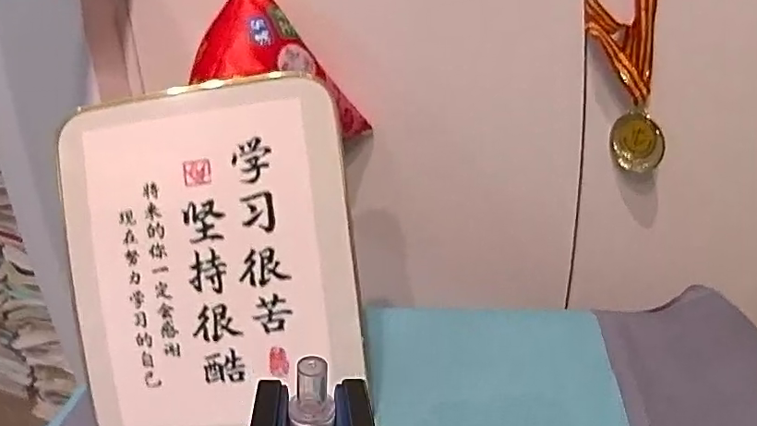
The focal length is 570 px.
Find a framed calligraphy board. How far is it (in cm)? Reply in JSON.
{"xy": [202, 199], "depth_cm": 36.0}
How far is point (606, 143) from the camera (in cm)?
53.1
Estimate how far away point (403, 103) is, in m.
0.58
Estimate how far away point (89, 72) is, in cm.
61.7
